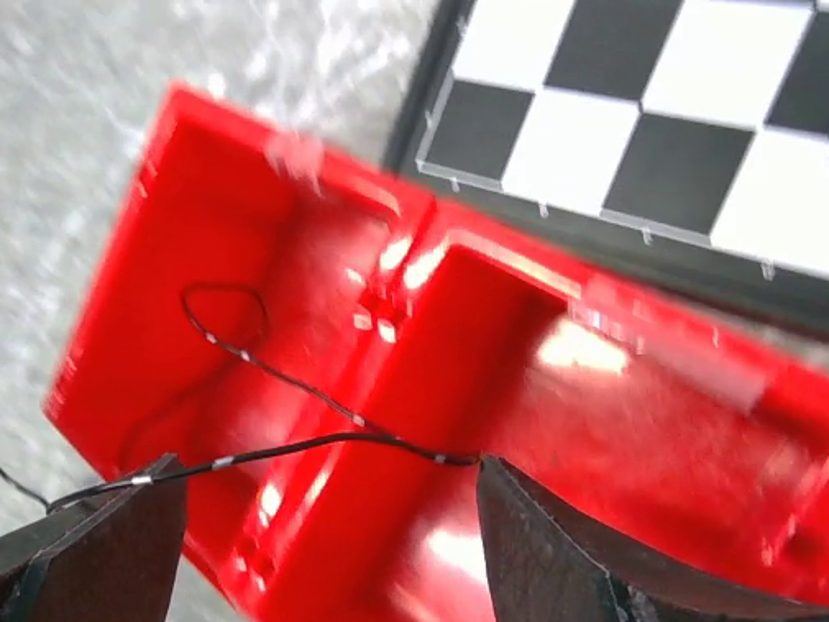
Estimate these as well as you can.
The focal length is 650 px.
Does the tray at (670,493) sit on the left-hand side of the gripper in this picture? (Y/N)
N
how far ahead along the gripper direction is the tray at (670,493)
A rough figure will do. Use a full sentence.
For the fingertips to be even with the tray at (670,493), the arm must advance 3 cm.
